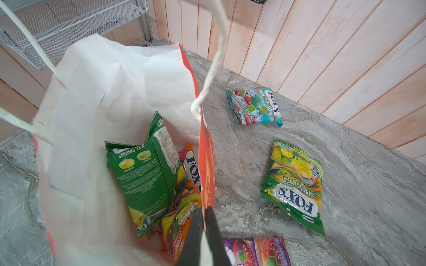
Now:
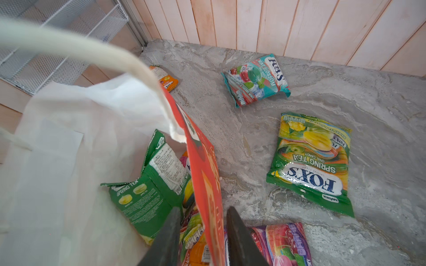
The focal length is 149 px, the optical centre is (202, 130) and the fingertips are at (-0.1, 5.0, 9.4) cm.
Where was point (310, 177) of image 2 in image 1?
[296, 198]
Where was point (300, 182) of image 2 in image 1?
[287, 201]
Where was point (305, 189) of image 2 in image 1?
[290, 208]
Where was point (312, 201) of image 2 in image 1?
[294, 219]
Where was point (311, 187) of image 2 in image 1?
[295, 207]
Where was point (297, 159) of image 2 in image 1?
[286, 181]
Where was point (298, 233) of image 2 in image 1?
[281, 245]
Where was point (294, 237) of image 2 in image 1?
[278, 249]
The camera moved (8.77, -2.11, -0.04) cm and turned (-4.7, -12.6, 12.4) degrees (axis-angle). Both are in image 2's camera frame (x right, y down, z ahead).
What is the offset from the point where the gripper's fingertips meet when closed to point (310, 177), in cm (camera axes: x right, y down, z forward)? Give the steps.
Same point in image 1: (296, 198)
Lens distortion: small
With the camera's turn undone = (296, 198) rotated by (4.7, 12.6, -12.4) degrees = (360, 167)
Shift in x = 360 - 310 = 50 px
Pixels from centre = 360 - 202 = 158 px
Depth = (focal length * move right - pixels from centre * move ahead) / shift = (149 * 8.77 - 158 * (-0.04)) / 50 = (1306.73 - (-6.32)) / 50 = 1313.05 / 50 = 26.3 cm
Right of the camera ≈ 19.2 cm
Down from the camera ≈ 7.9 cm
From the fingertips = (right, down, depth) - fingertips = (19.2, 7.9, 26.3) - (-0.1, 5.0, 9.4) = (19.3, 2.9, 16.9) cm
Would the fingertips close on that exact spot? no
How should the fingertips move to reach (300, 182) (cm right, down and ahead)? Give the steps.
Same point in image 1: (287, 201)
Lens distortion: small
With the camera's turn undone = (287, 201) rotated by (4.7, 12.6, -12.4) degrees = (348, 172)
Shift in x = 348 - 300 = 48 px
Pixels from centre = 348 - 202 = 146 px
Depth = (focal length * move right - pixels from centre * move ahead) / shift = (149 * 8.77 - 146 * (-0.04)) / 48 = (1306.73 - (-5.84)) / 48 = 1312.57 / 48 = 27.3 cm
Right of the camera ≈ 18.1 cm
Down from the camera ≈ 8.9 cm
From the fingertips = (right, down, depth) - fingertips = (18.1, 8.9, 27.3) - (-0.1, 5.0, 9.4) = (18.2, 3.9, 17.9) cm
Would the fingertips close on that exact spot? no
